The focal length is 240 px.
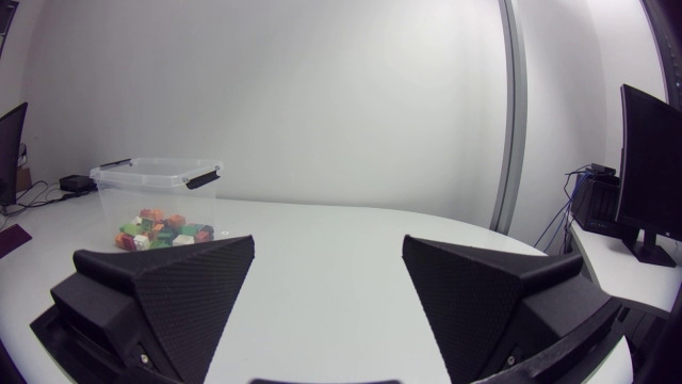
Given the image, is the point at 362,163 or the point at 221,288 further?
the point at 362,163

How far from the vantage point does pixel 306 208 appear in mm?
761

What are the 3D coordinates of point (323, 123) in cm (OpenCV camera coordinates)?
(-2.6, -18.2, 76.5)

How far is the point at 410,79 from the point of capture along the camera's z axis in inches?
29.01

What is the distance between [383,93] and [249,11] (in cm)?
55.8

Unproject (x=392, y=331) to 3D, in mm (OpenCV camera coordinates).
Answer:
(82, 204, 274)

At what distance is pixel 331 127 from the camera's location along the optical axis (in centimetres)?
76.8

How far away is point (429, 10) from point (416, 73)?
0.908 ft

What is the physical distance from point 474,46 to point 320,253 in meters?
0.900

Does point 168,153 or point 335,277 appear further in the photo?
point 168,153

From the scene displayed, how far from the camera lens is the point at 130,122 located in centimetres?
73.5

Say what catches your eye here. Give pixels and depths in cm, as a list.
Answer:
- container (155, 176): 30.4 cm

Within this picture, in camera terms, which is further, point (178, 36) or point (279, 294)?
point (178, 36)

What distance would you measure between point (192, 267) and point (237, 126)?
0.776m

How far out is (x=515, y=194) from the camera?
0.566 metres

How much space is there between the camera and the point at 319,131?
0.770 meters

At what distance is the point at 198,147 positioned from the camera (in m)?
0.771

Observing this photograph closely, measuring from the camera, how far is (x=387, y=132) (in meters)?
0.775
